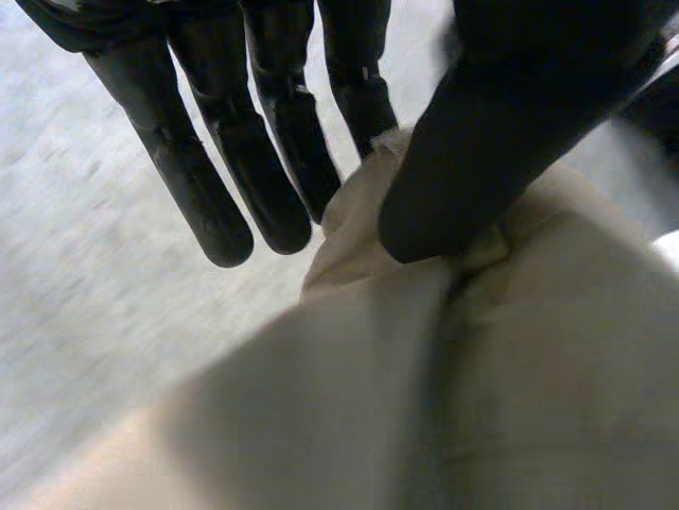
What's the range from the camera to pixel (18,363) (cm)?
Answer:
50.8 cm
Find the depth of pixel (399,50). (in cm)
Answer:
79.7 cm
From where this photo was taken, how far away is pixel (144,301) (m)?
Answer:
0.593 m
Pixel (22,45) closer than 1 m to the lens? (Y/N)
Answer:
Y
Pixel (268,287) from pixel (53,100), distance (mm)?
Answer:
434 mm
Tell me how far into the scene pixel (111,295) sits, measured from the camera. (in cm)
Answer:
57.8 cm
